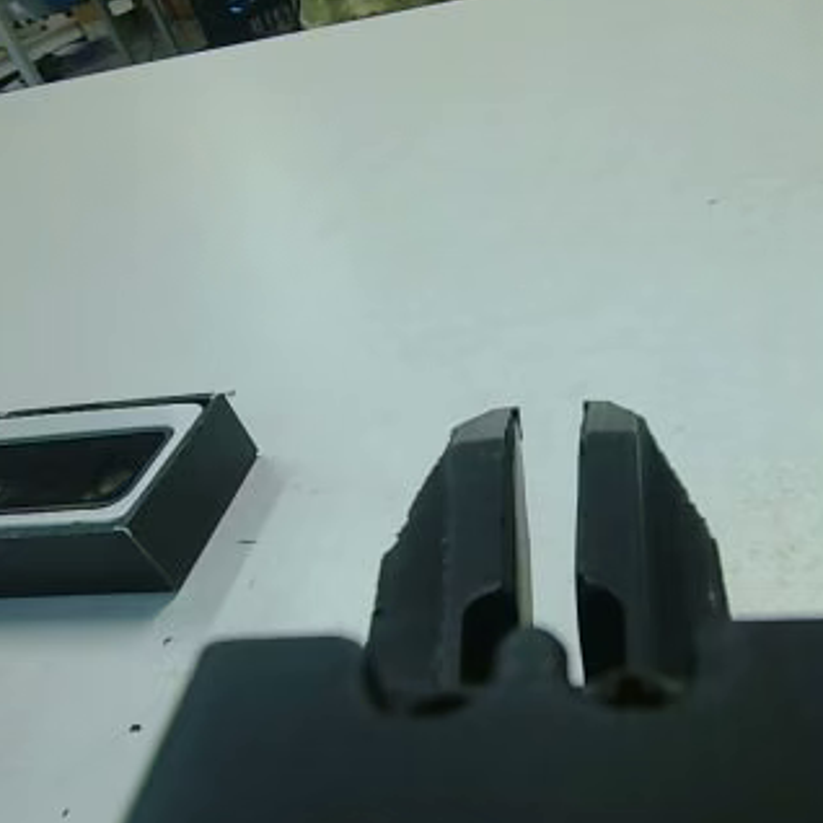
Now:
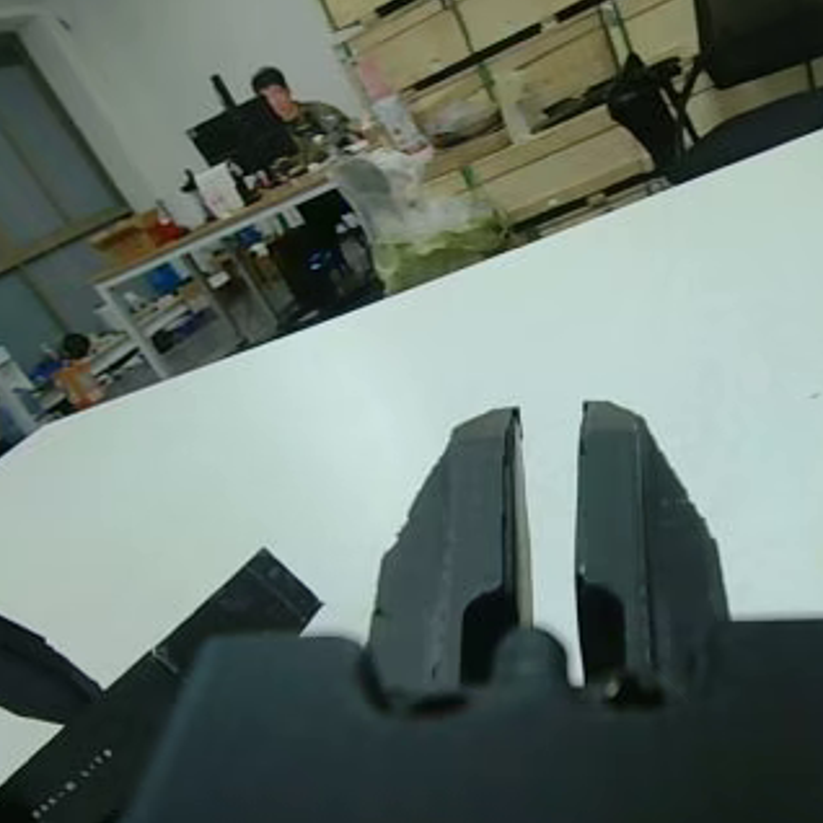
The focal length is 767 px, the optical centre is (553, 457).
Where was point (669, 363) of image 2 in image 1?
[578, 150]
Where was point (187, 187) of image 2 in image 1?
out of view
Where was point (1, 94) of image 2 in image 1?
out of view
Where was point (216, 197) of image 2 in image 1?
out of view
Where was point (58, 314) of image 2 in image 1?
out of view
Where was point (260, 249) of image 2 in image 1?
out of view
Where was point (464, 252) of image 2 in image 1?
hidden
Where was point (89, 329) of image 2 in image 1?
out of view
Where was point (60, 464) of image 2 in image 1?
out of view
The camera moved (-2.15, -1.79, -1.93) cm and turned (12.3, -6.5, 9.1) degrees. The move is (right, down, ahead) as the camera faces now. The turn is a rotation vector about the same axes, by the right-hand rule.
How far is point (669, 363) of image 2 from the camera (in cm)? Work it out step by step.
In image 1: (578, 150)
Lens distortion: small
With the camera's turn undone = (578, 150) rotated by (-12.3, 6.5, -9.1) degrees = (628, 320)
Parallax in y = 320 − 363 = -43 px
Pixels from centre = 320 − 457 = -137 px
Depth = (focal length × move down − pixels from centre × move ahead) ÷ parallax = (767 × (-1.79) − (-137) × (-1.93)) ÷ (-43) = (-1372.93 − 264.41) ÷ (-43) = -1637.34 ÷ (-43) = 38.1 cm
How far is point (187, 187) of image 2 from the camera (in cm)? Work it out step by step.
In image 1: out of view, so can't triangulate
Depth ≈ 310.8 cm
